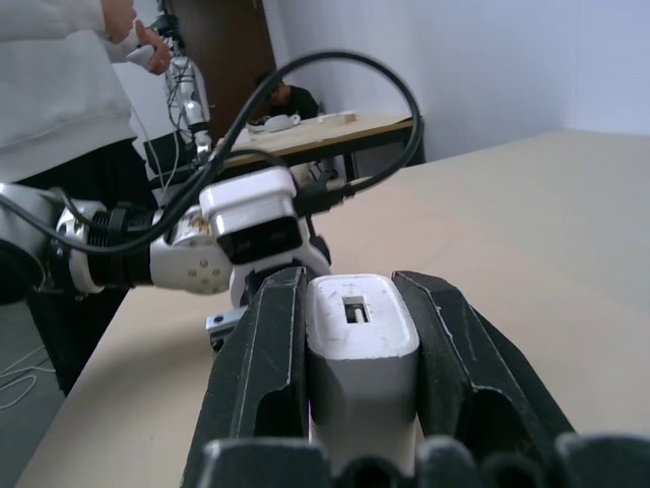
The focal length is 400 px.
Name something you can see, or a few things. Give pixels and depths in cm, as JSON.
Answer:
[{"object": "person", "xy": [61, 82], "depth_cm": 77.7}]

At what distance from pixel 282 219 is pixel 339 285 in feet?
0.36

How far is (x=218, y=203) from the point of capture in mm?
197

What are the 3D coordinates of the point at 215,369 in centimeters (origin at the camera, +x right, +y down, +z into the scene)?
(-1.6, 2.0, 6.3)

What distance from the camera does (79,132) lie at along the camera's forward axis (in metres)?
0.81

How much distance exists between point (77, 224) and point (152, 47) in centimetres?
87.0

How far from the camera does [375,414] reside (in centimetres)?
7.4

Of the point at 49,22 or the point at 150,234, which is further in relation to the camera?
the point at 49,22

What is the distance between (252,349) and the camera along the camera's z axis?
0.210ft

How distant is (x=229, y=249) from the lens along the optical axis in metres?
0.21

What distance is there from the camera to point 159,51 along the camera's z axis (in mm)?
994

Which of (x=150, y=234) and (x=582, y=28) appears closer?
(x=150, y=234)

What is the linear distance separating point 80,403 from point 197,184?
18.9cm

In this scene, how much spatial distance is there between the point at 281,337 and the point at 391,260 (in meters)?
0.34

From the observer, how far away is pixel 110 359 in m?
0.33

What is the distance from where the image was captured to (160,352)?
322 millimetres

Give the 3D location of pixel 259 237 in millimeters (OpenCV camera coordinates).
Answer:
(-30, -2, 206)

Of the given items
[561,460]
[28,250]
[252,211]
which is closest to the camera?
[561,460]
